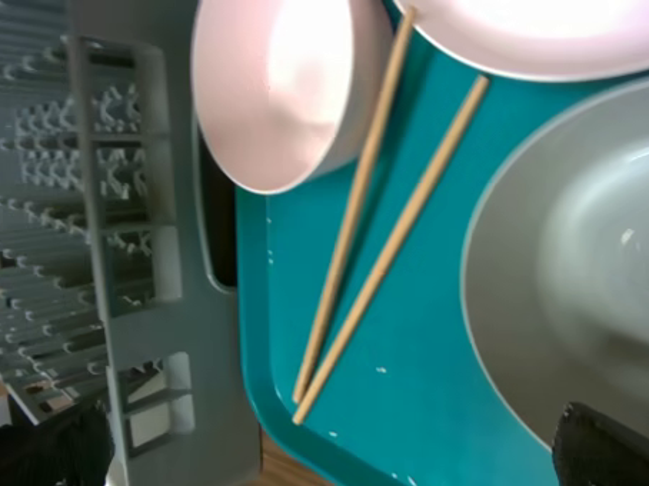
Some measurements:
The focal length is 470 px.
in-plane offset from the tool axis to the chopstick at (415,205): Right 1.6 in, then up 0.0 in
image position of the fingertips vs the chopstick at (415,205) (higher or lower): Lower
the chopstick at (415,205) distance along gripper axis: 5.5 in
